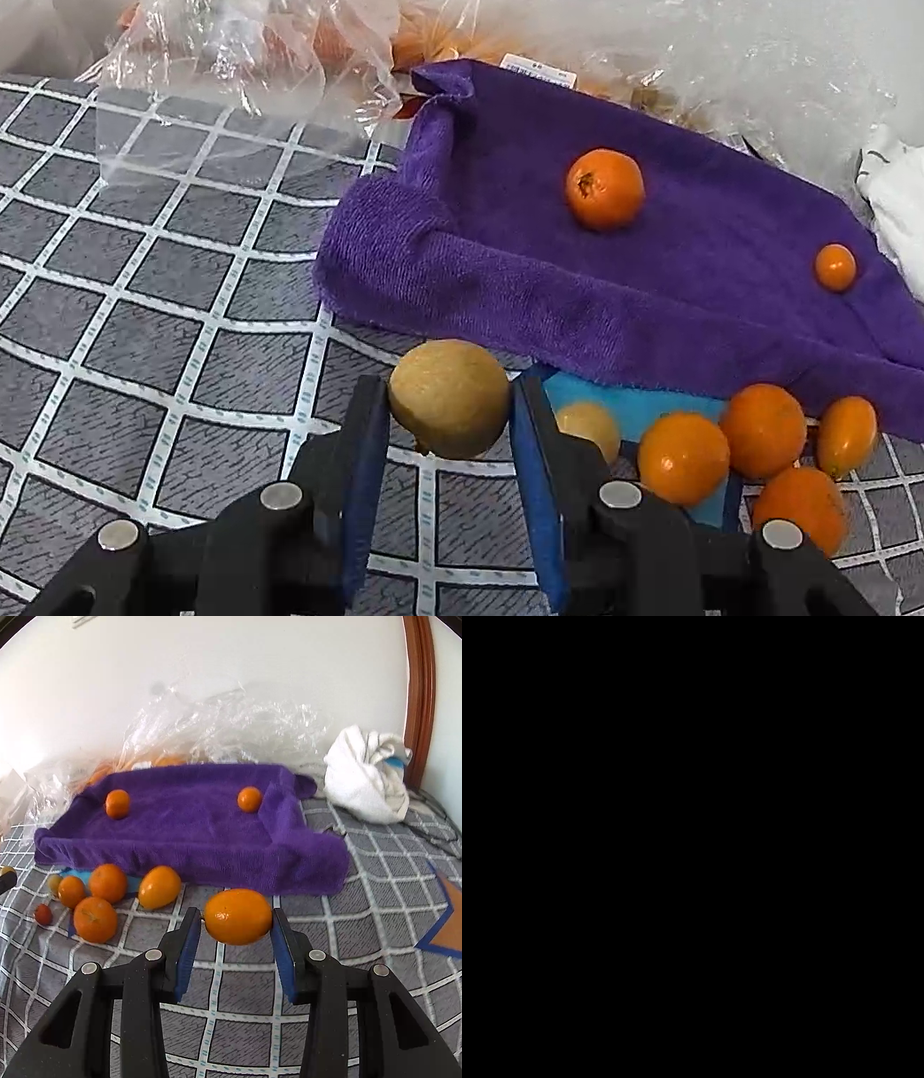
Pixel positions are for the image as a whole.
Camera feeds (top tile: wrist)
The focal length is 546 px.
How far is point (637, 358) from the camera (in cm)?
20.0
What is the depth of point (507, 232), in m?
0.26
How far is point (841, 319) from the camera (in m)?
0.28
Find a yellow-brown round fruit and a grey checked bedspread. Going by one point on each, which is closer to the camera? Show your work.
Yellow-brown round fruit: at (449, 397), depth ≈ 10.8 cm
Grey checked bedspread: at (40, 313), depth ≈ 16.2 cm
Depths: 10.8 < 16.2
Closer to the camera: yellow-brown round fruit
